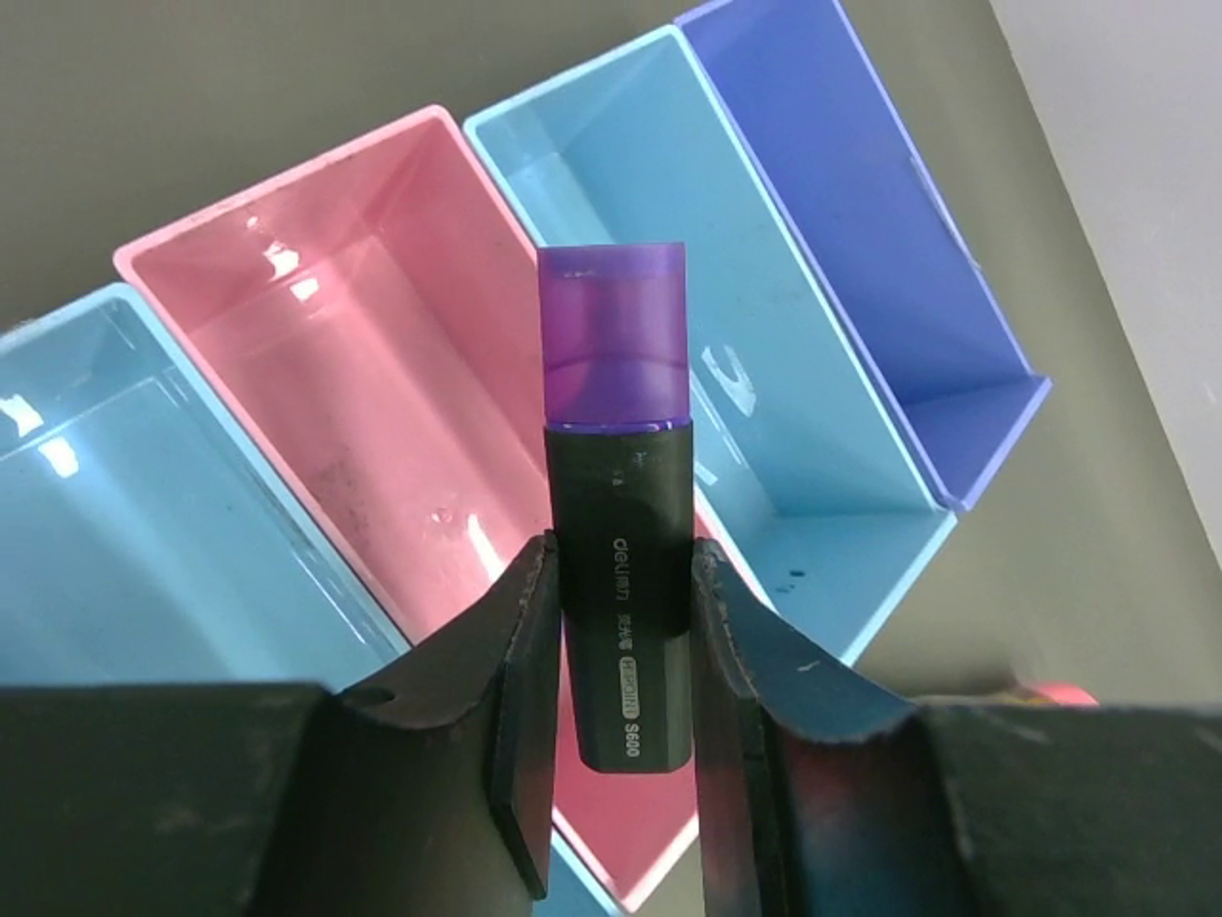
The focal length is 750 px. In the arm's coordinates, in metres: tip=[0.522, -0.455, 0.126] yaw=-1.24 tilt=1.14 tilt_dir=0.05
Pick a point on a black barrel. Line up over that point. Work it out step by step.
Black barrel: at (615, 574)
Going straight down, the gripper lands at: (477, 573)
Gap right in the picture ≈ -0.012 m (as if seen from straight overhead; perspective puts the point's pixel right of the landing spot)
Gap up in the picture ≈ -0.003 m
Picture right, in the arm's axes = (cos(yaw), sin(yaw)) = (cos(-1.24), sin(-1.24)) = (0.325, -0.946)
Picture up, in the arm's axes = (-sin(yaw), cos(yaw)) = (0.946, 0.325)
Move = gap right * picture right + gap up * picture up = -0.012 * (0.325, -0.946) + (-0.003) * (0.946, 0.325) = (-0.007, 0.010) m
Goal = tip + move = (0.522, -0.455) + (-0.007, 0.010) = (0.515, -0.445) m
Length of the move = sqrt((-0.007)^2 + 0.010^2) = 0.012 m
Lined up before moving (within 0.02 m)? 0.012 < 0.02, so yes
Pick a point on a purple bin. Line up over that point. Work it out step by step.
Purple bin: at (860, 211)
Going straight down, the gripper lands at: (477, 573)
Gap right in the picture ≈ 0.126 m
Gap up in the picture ≈ 0.133 m
Picture right, in the arm's axes = (cos(yaw), sin(yaw)) = (cos(-1.24), sin(-1.24)) = (0.325, -0.946)
Picture up, in the arm's axes = (-sin(yaw), cos(yaw)) = (0.946, 0.325)
Move = gap right * picture right + gap up * picture up = 0.126 * (0.325, -0.946) + 0.133 * (0.946, 0.325) = (0.167, -0.076) m
Goal = tip + move = (0.522, -0.455) + (0.167, -0.076) = (0.689, -0.531) m
Length of the move = sqrt(0.167^2 + (-0.076)^2) = 0.183 m
Lined up before moving (within 0.02 m)? 0.183 >= 0.02, so no
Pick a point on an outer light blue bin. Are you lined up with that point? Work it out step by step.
Outer light blue bin: at (134, 535)
Going straight down, the gripper lands at: (477, 573)
Gap right in the picture ≈ -0.089 m
Gap up in the picture ≈ 0.007 m
Picture right, in the arm's axes = (cos(yaw), sin(yaw)) = (cos(-1.24), sin(-1.24)) = (0.325, -0.946)
Picture up, in the arm's axes = (-sin(yaw), cos(yaw)) = (0.946, 0.325)
Move = gap right * picture right + gap up * picture up = -0.089 * (0.325, -0.946) + 0.007 * (0.946, 0.325) = (-0.022, 0.086) m
Goal = tip + move = (0.522, -0.455) + (-0.022, 0.086) = (0.500, -0.369) m
Length of the move = sqrt((-0.022)^2 + 0.086^2) = 0.089 m
Lined up (within 0.02 m)? 0.089 >= 0.02, so no
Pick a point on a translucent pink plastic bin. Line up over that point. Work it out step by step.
Translucent pink plastic bin: at (325, 363)
Going straight down, the gripper lands at: (477, 573)
Gap right in the picture ≈ -0.049 m
Gap up in the picture ≈ 0.058 m
Picture right, in the arm's axes = (cos(yaw), sin(yaw)) = (cos(-1.24), sin(-1.24)) = (0.325, -0.946)
Picture up, in the arm's axes = (-sin(yaw), cos(yaw)) = (0.946, 0.325)
Move = gap right * picture right + gap up * picture up = -0.049 * (0.325, -0.946) + 0.058 * (0.946, 0.325) = (0.039, 0.065) m
Goal = tip + move = (0.522, -0.455) + (0.039, 0.065) = (0.561, -0.390) m
Length of the move = sqrt(0.039^2 + 0.065^2) = 0.076 m
Lined up before moving (within 0.02 m)? 0.076 >= 0.02, so no
